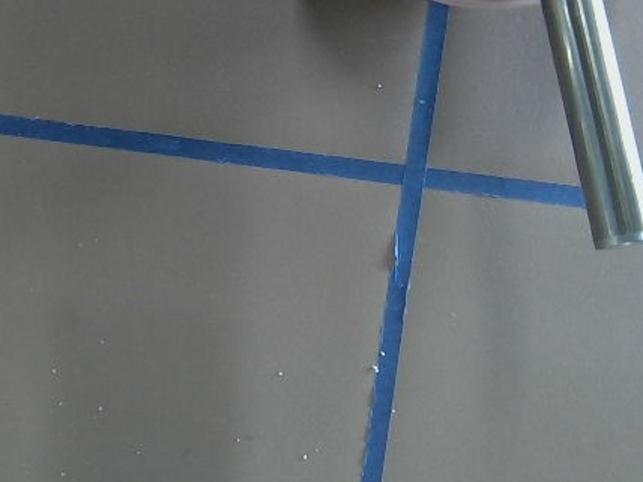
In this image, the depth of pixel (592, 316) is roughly 34.8 centimeters.
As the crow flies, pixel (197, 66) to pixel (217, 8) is 3.0 centimeters.
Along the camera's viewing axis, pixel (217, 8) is 33.3 centimeters out.
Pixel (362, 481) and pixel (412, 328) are 8.0 centimeters apart.
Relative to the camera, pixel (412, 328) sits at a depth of 34.5 centimeters.
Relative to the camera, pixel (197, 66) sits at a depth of 33.5 centimeters.
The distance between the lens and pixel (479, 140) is 34.1 centimeters.
